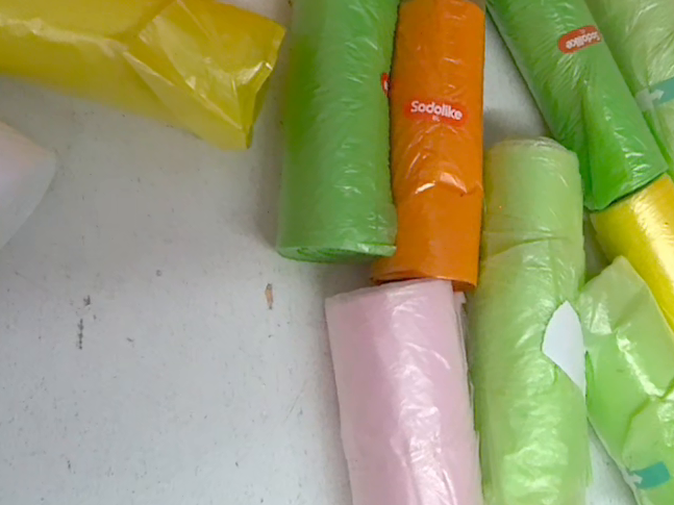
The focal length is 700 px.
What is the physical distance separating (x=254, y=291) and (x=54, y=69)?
10.6 centimetres

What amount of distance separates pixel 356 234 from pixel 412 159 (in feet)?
0.128

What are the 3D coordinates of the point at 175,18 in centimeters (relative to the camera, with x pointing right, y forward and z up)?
(-5.5, 25.8, 7.9)

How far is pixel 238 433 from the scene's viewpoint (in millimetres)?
292

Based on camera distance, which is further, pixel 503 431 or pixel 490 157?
pixel 490 157

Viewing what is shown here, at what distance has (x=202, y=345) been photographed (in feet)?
0.962

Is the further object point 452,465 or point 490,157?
point 490,157

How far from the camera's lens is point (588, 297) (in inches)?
11.22

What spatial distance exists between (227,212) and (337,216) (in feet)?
0.175

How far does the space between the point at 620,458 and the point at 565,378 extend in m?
0.058

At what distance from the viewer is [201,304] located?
0.969 ft

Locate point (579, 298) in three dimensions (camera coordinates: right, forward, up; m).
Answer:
(0.104, 0.285, -0.018)

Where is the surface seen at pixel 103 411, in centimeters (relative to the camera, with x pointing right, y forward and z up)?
(-8.0, 28.3, -5.2)

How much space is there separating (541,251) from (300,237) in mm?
98

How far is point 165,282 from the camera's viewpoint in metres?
0.293

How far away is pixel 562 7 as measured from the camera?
31.1 centimetres

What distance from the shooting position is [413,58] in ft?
0.961

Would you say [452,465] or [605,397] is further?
[605,397]

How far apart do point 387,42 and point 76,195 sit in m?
0.134

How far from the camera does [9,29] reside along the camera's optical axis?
0.253 m

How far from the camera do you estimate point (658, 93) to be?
322 millimetres
